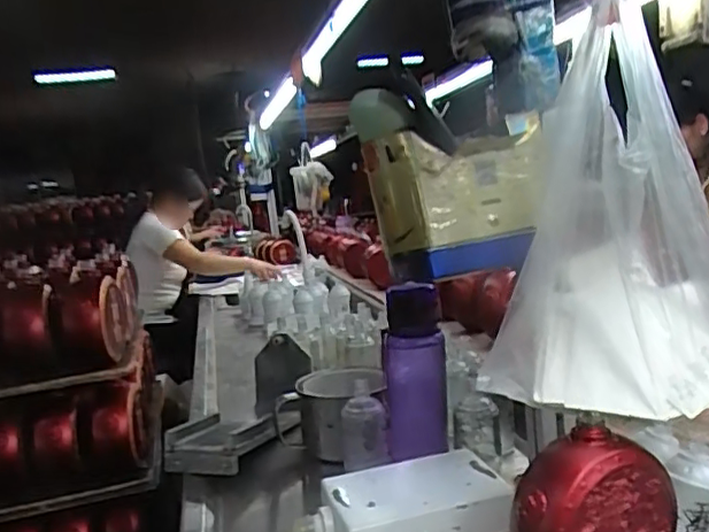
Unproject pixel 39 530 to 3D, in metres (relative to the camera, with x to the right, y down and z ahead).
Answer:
(-0.479, 0.403, 1.025)

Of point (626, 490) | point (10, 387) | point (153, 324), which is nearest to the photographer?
point (626, 490)

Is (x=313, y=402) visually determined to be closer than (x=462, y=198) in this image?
No

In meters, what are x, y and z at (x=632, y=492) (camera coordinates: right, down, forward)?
(0.214, 0.174, 0.502)

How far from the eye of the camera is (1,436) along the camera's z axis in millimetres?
978

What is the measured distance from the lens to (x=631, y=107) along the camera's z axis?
517mm

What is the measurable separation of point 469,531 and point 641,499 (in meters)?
0.186

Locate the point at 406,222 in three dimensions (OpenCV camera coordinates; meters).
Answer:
(0.048, -0.040, 0.608)

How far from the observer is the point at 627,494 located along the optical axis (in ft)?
1.640

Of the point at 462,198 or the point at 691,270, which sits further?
the point at 462,198

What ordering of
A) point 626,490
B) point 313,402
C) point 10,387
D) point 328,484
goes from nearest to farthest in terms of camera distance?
point 626,490
point 328,484
point 313,402
point 10,387

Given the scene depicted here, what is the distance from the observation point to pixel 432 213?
23.78 inches

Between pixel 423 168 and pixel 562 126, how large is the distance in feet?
0.424

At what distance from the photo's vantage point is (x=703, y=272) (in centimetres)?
50.8

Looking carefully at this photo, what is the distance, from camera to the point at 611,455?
49.2cm

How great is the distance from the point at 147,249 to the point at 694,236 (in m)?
2.336

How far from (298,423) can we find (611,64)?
677 millimetres

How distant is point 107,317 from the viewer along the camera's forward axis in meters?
1.018

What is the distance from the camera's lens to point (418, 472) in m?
0.693

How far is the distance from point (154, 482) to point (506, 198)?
734 millimetres

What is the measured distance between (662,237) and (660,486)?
199 mm

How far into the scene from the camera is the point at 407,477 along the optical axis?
67.9 cm

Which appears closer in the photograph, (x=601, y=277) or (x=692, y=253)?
(x=692, y=253)
